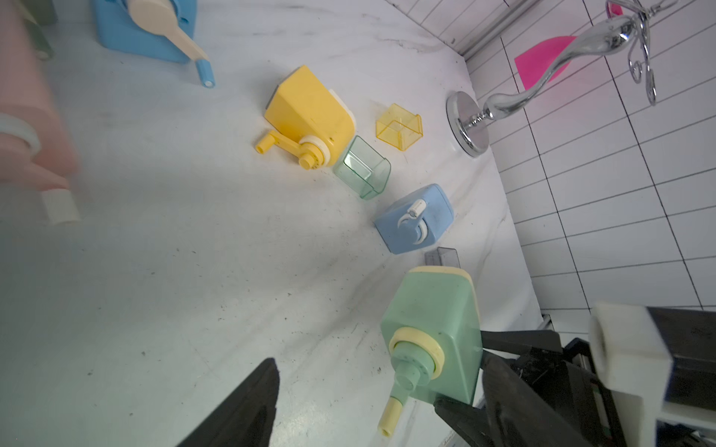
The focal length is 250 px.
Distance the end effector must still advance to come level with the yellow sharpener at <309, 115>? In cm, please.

Roughly 20.6 centimetres.

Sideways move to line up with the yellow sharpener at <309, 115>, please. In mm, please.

About 60 millimetres to the left, I think.

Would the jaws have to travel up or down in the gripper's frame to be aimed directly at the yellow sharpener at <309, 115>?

You'd move up.

